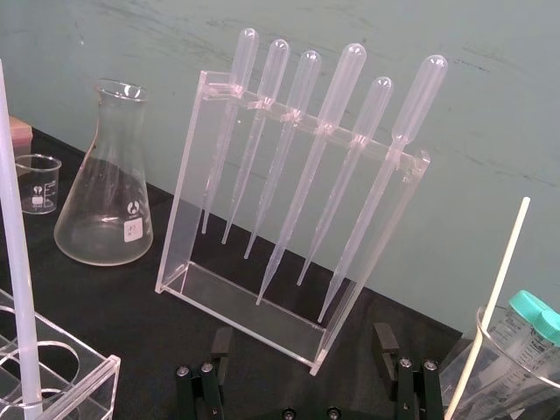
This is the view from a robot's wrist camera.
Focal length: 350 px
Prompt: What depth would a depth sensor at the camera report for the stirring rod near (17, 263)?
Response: 5.0 inches.

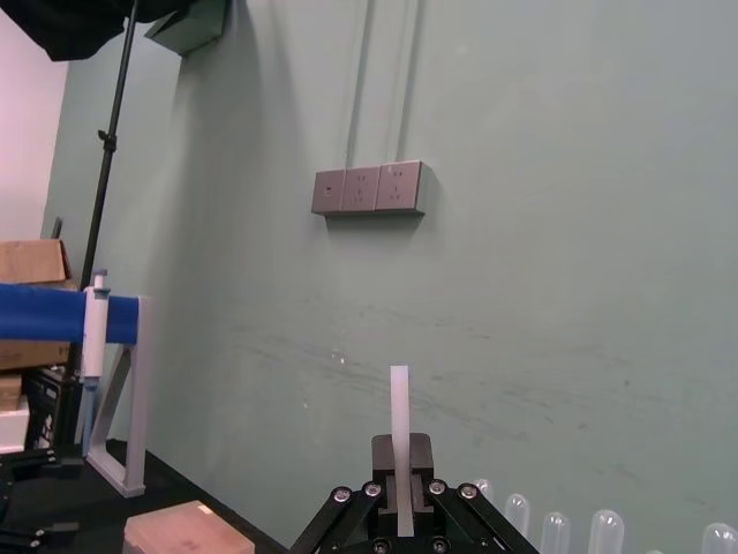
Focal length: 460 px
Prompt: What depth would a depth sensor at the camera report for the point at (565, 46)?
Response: 27.4 inches.

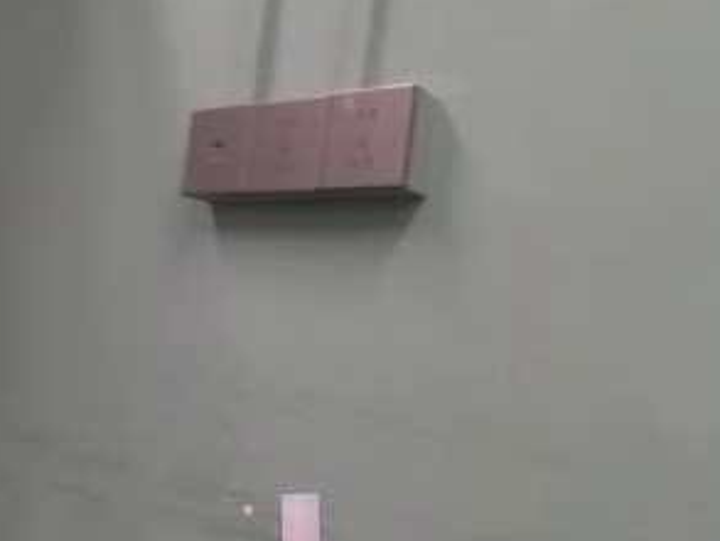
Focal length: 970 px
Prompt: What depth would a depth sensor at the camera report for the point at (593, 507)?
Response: 27.8 inches.

